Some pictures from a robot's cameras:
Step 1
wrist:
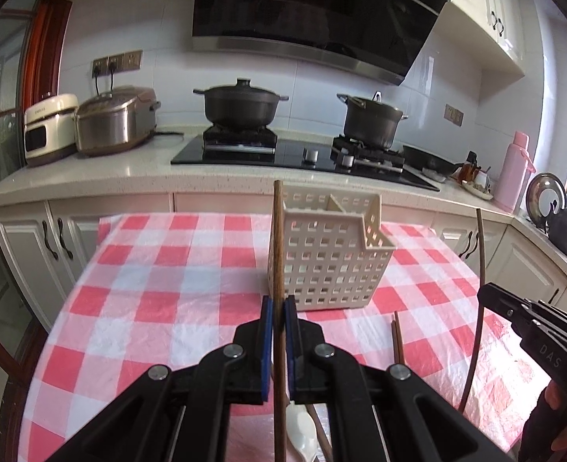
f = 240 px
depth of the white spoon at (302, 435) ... 0.17 metres
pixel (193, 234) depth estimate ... 0.45 metres
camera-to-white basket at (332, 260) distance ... 0.27 metres
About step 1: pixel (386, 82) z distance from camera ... 0.91 metres
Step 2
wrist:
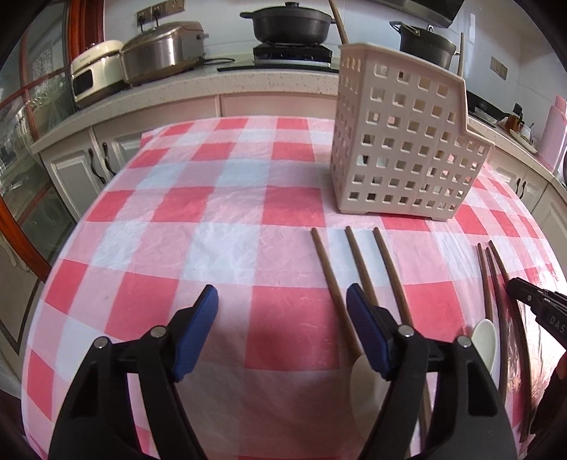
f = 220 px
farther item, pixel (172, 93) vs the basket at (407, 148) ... pixel (172, 93)
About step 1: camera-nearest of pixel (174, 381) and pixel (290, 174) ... pixel (174, 381)
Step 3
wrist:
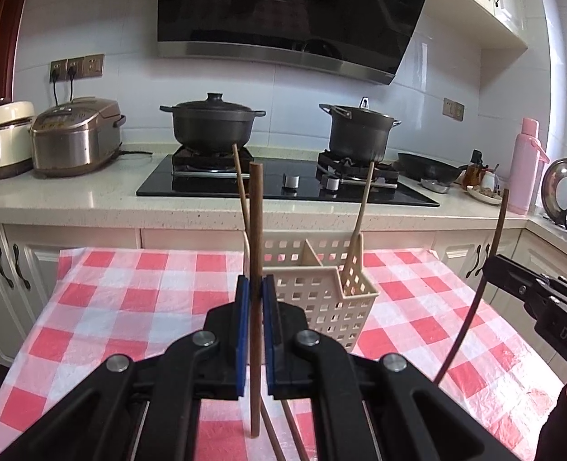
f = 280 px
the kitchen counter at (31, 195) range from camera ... 0.46 metres
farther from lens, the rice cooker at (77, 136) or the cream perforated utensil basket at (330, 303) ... the rice cooker
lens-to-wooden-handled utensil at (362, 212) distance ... 0.35 metres
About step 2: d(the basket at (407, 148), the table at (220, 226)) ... 0.17 metres
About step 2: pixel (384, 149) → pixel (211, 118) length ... 0.38 metres
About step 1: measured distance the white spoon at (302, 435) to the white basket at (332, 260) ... 0.19 metres
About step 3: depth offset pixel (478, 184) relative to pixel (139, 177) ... 0.39 metres
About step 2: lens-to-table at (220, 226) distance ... 0.19 metres
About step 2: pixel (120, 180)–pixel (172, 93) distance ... 0.22 metres
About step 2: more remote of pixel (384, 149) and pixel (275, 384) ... pixel (384, 149)
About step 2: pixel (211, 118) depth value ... 0.39 metres
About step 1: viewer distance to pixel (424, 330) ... 0.30 metres
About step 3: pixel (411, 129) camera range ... 1.20 metres
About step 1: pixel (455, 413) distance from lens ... 0.04 metres
